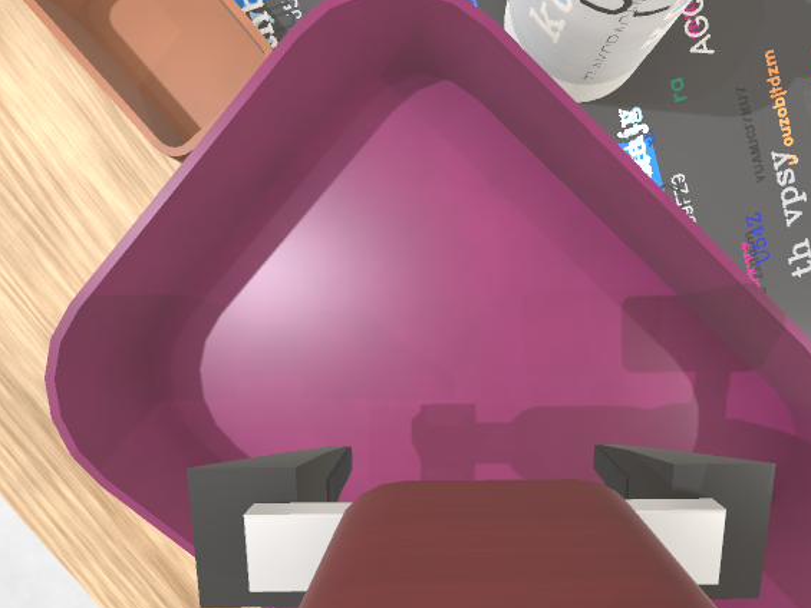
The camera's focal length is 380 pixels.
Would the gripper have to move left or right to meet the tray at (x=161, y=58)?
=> left
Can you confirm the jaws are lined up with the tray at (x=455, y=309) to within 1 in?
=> no
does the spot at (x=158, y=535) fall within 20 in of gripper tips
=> yes
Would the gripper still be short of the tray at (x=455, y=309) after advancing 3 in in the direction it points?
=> no
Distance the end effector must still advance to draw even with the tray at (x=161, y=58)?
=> 2 in
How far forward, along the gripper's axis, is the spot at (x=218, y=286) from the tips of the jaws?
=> 2 in
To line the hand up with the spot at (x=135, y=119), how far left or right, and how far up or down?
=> left by 5 in and up by 5 in
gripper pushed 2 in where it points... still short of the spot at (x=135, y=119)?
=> no
